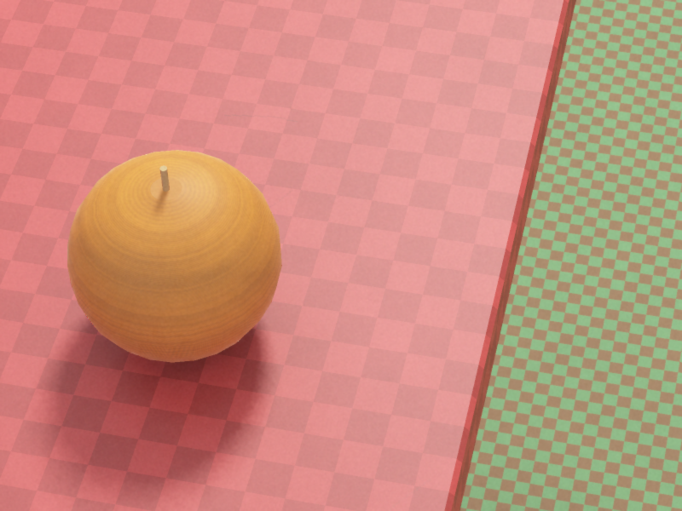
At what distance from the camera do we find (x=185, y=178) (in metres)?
0.74

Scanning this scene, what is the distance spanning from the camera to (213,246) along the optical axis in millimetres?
734

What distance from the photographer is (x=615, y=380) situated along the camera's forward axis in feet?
5.91

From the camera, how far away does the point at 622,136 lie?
6.512ft

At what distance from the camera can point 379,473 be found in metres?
0.75

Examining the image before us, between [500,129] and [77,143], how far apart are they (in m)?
0.17

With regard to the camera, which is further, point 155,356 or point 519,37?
point 519,37

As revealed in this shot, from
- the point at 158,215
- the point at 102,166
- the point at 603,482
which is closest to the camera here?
the point at 158,215

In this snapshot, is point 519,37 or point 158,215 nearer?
point 158,215

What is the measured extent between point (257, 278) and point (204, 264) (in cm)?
2.3

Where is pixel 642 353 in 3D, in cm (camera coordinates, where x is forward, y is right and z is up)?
(181.9, 25.3, -8.2)

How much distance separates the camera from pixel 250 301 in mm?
748

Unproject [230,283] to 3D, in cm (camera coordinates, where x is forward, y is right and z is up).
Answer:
(73.8, -3.8, -0.9)

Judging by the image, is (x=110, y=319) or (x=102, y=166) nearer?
(x=110, y=319)

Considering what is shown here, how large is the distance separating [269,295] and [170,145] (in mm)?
117

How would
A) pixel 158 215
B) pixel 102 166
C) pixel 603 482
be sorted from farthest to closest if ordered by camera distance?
1. pixel 603 482
2. pixel 102 166
3. pixel 158 215

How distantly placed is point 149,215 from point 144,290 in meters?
0.03

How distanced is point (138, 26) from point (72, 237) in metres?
0.17

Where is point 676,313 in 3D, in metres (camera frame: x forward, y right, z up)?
(1.846, 0.286, -0.050)

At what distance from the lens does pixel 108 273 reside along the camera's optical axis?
73.7 centimetres

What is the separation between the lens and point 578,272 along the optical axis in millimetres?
1879

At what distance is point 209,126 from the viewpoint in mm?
859

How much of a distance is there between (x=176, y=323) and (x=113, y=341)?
32 millimetres
